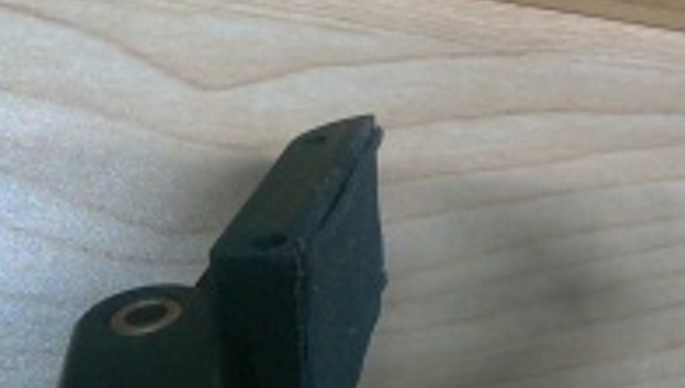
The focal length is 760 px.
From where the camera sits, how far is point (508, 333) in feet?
0.367

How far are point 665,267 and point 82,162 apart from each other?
93 mm

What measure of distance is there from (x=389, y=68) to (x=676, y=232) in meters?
0.059

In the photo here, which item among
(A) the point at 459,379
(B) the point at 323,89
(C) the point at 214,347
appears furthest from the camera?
(B) the point at 323,89

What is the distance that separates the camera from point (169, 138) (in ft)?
0.384

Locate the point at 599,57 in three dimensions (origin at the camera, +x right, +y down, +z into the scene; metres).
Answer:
(0.052, -0.028, 0.147)

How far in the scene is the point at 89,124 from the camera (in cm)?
11.5

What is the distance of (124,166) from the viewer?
0.372 feet

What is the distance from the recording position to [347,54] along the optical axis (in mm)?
132

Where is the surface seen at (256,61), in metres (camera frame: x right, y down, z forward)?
(-0.013, -0.022, 0.127)

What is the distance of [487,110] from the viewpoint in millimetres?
133

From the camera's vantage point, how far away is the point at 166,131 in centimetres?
11.7

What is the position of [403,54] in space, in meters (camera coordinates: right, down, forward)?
(0.011, -0.025, 0.135)

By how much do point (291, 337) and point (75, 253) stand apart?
0.148 ft

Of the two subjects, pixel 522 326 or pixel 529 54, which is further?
pixel 529 54

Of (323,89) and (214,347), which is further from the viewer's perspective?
(323,89)

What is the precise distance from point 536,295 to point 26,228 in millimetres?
71

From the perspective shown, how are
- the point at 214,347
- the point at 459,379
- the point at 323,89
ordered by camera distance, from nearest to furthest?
the point at 214,347
the point at 459,379
the point at 323,89

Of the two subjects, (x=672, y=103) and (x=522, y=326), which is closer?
(x=522, y=326)

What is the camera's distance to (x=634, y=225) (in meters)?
0.127

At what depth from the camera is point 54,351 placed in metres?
0.099

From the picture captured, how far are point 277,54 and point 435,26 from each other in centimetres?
3.1

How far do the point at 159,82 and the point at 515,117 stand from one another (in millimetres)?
59
